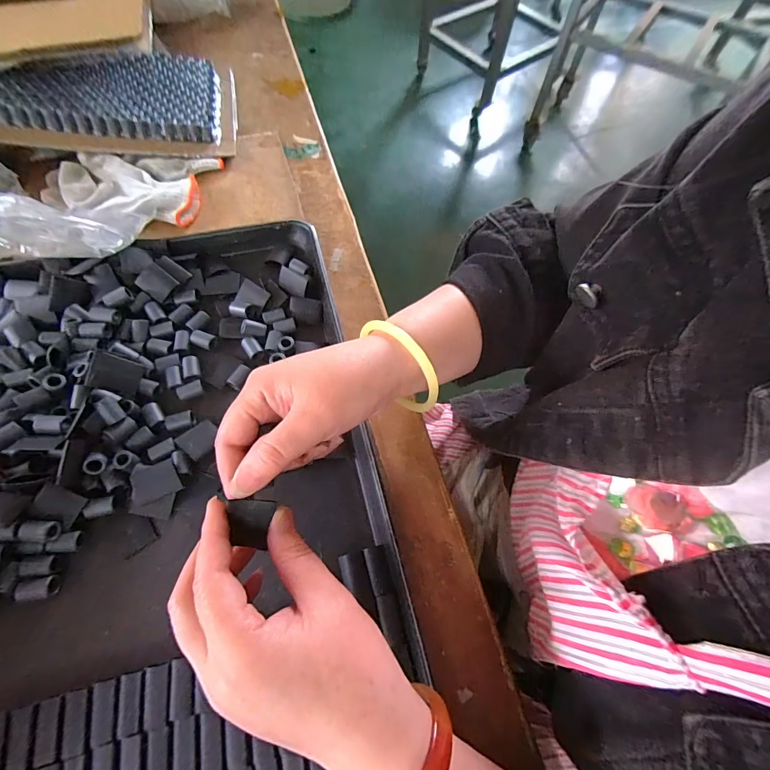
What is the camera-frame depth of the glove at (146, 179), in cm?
41.6
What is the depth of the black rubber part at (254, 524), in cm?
21.0
